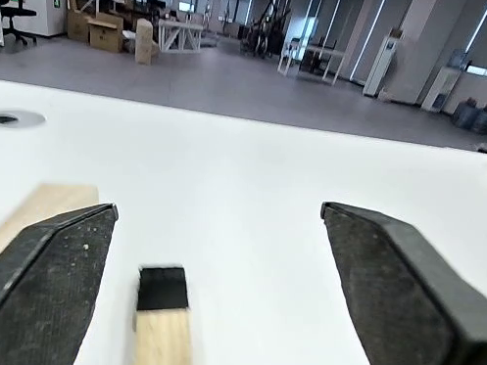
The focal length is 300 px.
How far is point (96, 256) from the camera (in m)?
0.086
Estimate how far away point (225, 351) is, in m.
0.146
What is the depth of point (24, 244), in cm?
6.5
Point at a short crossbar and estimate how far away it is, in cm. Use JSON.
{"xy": [160, 352], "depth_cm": 13.0}
